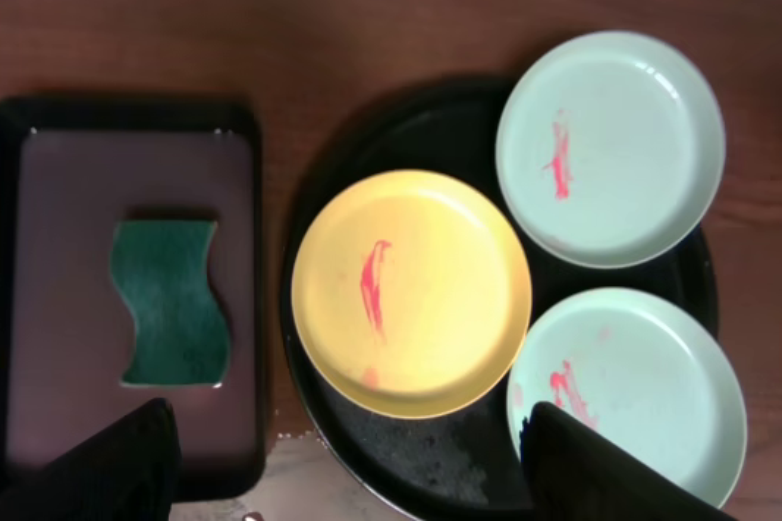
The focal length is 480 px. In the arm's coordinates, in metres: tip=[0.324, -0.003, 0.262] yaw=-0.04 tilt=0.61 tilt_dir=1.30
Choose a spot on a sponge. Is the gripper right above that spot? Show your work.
Sponge: pixel (160, 247)
Where the gripper would land: (292, 349)
Gap right in the image ≈ -0.093 m
Gap up in the image ≈ 0.070 m
Image right, in the arm's axes = (cos(yaw), sin(yaw)) = (cos(-0.04), sin(-0.04)) = (0.999, -0.040)
Image up, in the arm's axes = (-sin(yaw), cos(yaw)) = (0.040, 0.999)
Move = gap right × image right + gap up × image up = -0.093 × (0.999, -0.040) + 0.070 × (0.040, 0.999) = (-0.090, 0.074) m
New position = tip + move = (0.324, -0.003) + (-0.090, 0.074) = (0.234, 0.071) m
Distance to move = √((-0.090)² + 0.074²) = 0.117 m
Lined up (within 0.02 m)? 0.117 ≥ 0.02, so no
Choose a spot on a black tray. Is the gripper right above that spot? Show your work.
Black tray: pixel (437, 464)
Where the gripper would land: (292, 349)
Gap right in the image ≈ 0.115 m
Gap up in the image ≈ -0.088 m
Image right, in the arm's axes = (cos(yaw), sin(yaw)) = (cos(-0.04), sin(-0.04)) = (0.999, -0.040)
Image up, in the arm's axes = (-sin(yaw), cos(yaw)) = (0.040, 0.999)
Move = gap right × image right + gap up × image up = 0.115 × (0.999, -0.040) + (-0.088) × (0.040, 0.999) = (0.111, -0.093) m
New position = tip + move = (0.324, -0.003) + (0.111, -0.093) = (0.435, -0.096) m
Distance to move = √(0.111² + (-0.093)²) = 0.145 m
Lined up (within 0.02 m)? 0.145 ≥ 0.02, so no
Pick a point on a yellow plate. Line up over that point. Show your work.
Yellow plate: pixel (411, 276)
Where the gripper would land: (292, 349)
Gap right in the image ≈ 0.093 m
Gap up in the image ≈ 0.057 m
Image right, in the arm's axes = (cos(yaw), sin(yaw)) = (cos(-0.04), sin(-0.04)) = (0.999, -0.040)
Image up, in the arm's axes = (-sin(yaw), cos(yaw)) = (0.040, 0.999)
Move = gap right × image right + gap up × image up = 0.093 × (0.999, -0.040) + 0.057 × (0.040, 0.999) = (0.095, 0.053) m
New position = tip + move = (0.324, -0.003) + (0.095, 0.053) = (0.419, 0.050) m
Distance to move = √(0.095² + 0.053²) = 0.109 m
Lined up already (within 0.02 m)? 0.109 ≥ 0.02, so no
